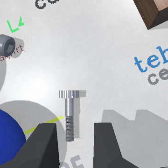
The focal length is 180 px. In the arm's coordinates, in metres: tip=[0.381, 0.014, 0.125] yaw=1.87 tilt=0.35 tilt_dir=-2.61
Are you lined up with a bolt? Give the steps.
Bolt: pixel (69, 111)
Going straight down, the gripper lands at: (89, 124)
Error right in the picture ≈ -0.014 m
Error up in the picture ≈ 0.010 m
Picture right, in the arm's axes = (cos(yaw), sin(yaw)) = (cos(1.87), sin(1.87)) = (-0.295, 0.956)
Picture up, in the arm's axes = (-sin(yaw), cos(yaw)) = (-0.956, -0.295)
Move = error right × picture right + error up × picture up = -0.014 × (-0.295, 0.956) + 0.010 × (-0.956, -0.295) = (-0.005, -0.016) m
Target = tip + move = (0.381, 0.014) + (-0.005, -0.016) = (0.376, -0.002) m
Distance to move = √((-0.005)² + (-0.016)²) = 0.017 m
Lined up (within 0.02 m)? 0.017 < 0.02, so yes
